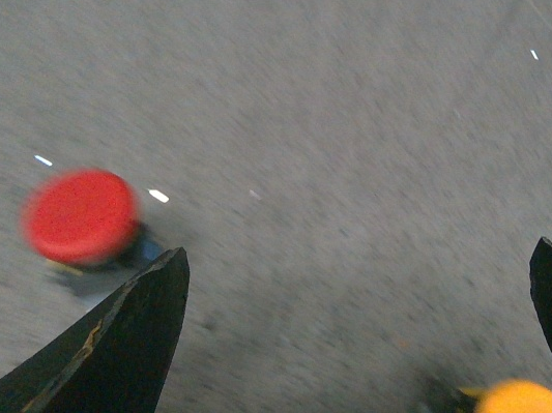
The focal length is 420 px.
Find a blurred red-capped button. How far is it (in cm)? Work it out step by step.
Location: (80, 216)
Endpoints: (63, 174), (101, 266)
Span in pixels = √((101 − 63)² + (266 − 174)²) = 100 px
Actual span ≈ 3.8 cm
Depth = focal length × actual span / span in pixels = 420 × 3.8 / 100 = 16.0 cm
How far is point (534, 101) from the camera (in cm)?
35.0
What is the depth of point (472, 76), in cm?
36.0
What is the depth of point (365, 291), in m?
0.226
